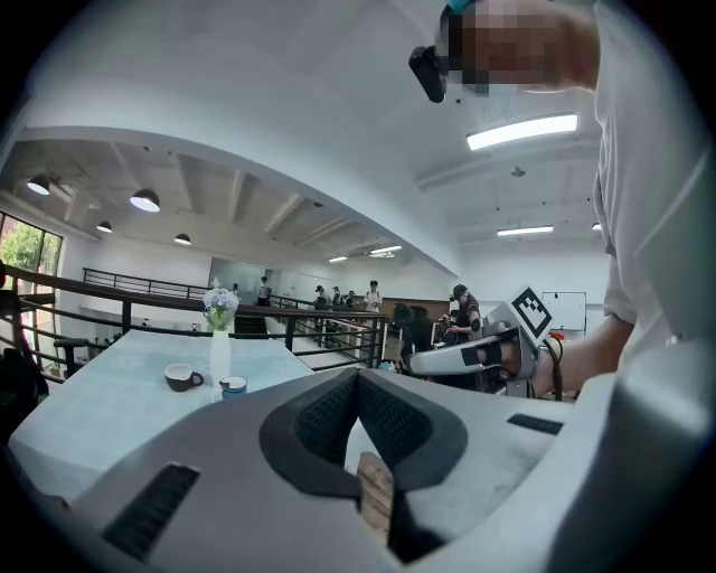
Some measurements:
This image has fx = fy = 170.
### quick q: point (391,245) under 370cm from the cam?
Nope.

### Calculate the distance from point (375,156) to point (391,245). Reply in plain English.
About 331cm, straight-line.

### Work out which of point (359,237) and point (472,168) is closer to the camera. Reply in plain English.
Point (472,168).

### How far back from the lens is point (375,156)? Reply in plain English.
Around 211cm.

### How much larger is the depth of point (241,252) than that of point (266,159)? Reply in plain English.
Approximately 380cm.

### How far into the scene is point (213,243), counting from the camera? Reply in plain English.
It's about 436cm away.

### Give an estimate of the distance between point (359,237) and point (266,159). Reply in plain English.
Roughly 449cm.

